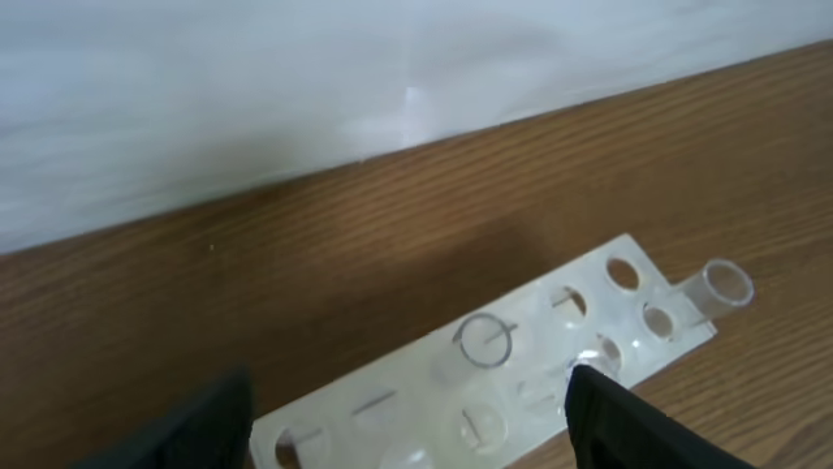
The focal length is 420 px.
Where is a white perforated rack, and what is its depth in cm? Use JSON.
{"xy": [452, 404], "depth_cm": 15.6}
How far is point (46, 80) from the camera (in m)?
0.20
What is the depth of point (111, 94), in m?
0.21
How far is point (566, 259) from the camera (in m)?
0.29
